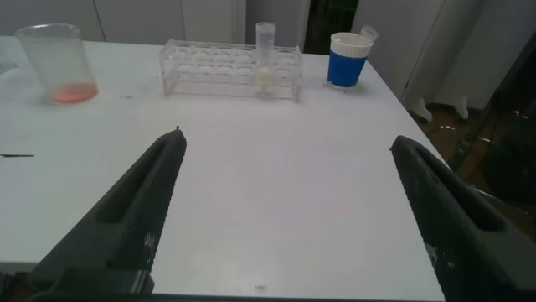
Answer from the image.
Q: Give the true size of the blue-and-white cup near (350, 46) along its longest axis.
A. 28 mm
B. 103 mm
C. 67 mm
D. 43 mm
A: B. 103 mm
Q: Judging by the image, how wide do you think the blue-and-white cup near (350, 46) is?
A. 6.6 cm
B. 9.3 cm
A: A. 6.6 cm
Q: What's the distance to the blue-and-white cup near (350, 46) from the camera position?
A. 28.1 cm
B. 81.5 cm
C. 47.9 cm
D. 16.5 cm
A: C. 47.9 cm
